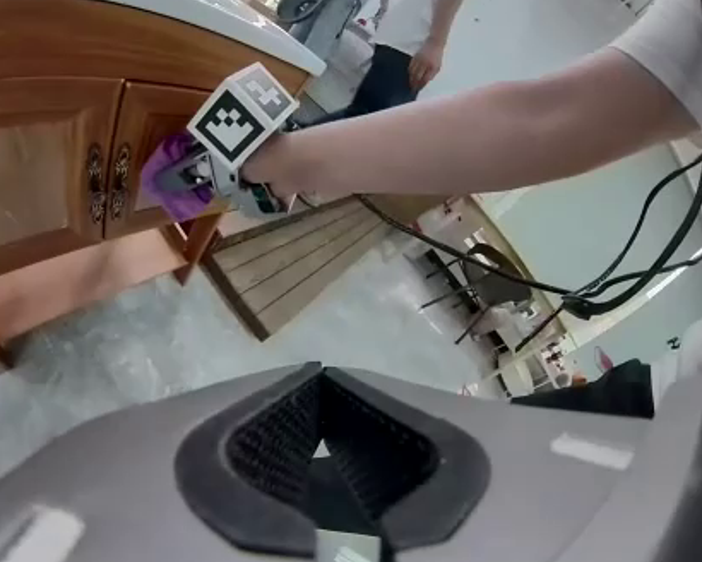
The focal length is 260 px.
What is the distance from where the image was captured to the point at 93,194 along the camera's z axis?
245 millimetres

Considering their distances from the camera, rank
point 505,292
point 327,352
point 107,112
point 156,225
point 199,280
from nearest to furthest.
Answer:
point 107,112, point 156,225, point 199,280, point 327,352, point 505,292

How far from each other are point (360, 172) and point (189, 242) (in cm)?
70.0

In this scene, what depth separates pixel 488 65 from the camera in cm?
169.8

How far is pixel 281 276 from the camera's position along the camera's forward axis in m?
1.04

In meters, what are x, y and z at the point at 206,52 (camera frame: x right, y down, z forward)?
(-0.169, -0.271, 0.205)

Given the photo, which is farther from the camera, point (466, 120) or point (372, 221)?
point (372, 221)

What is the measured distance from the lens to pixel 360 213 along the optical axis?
1.90 metres

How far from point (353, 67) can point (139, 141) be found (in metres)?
2.56

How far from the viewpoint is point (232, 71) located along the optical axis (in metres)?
0.26

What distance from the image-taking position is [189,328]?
0.77 metres

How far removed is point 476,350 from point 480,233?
110.8 centimetres

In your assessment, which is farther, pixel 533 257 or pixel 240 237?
pixel 533 257

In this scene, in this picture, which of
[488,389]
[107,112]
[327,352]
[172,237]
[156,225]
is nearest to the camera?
[107,112]

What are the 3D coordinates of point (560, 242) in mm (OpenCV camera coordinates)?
(2088, -312, 2212)

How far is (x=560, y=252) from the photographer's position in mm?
2248

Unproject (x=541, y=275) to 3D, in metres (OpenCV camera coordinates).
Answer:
(1.973, -0.008, 2.405)

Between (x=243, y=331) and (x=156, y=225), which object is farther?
(x=243, y=331)

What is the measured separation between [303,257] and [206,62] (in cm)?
99.4

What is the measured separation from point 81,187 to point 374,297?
153.5 cm

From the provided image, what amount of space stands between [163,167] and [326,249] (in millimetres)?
1114

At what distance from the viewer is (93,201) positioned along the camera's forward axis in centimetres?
25.4

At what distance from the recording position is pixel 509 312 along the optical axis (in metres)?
2.46
